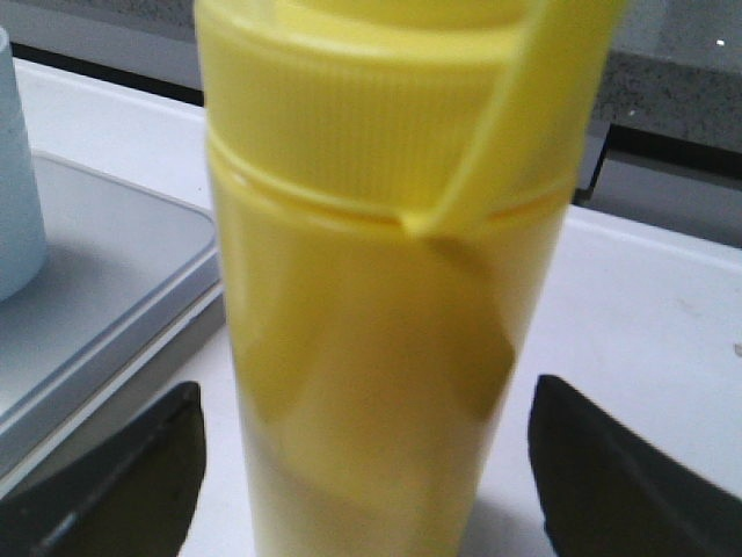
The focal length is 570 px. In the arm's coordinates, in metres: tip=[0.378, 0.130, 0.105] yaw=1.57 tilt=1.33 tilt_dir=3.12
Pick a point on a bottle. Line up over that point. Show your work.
Bottle: pixel (383, 291)
Spot straight below the gripper: (382, 422)
Gap right in the picture: about -0.003 m
Gap up in the picture: about -0.010 m (as if seen from straight overhead; perspective puts the point's pixel above the landing spot)
Picture right, in the arm's axes = (cos(yaw), sin(yaw)) = (cos(1.57), sin(1.57)) = (0.001, 1.000)
Picture up, in the arm's axes = (-sin(yaw), cos(yaw)) = (-1.000, 0.001)
Move = gap right * picture right + gap up * picture up = -0.003 * (0.001, 1.000) + (-0.010) * (-1.000, 0.001) = (0.010, -0.003) m
Goal = tip + move = (0.378, 0.130) + (0.010, -0.003) = (0.388, 0.127) m
Distance to move = sqrt(0.010^2 + (-0.003)^2) = 0.010 m
Lined up before moving (within 0.02 m)? 0.010 < 0.02, so yes
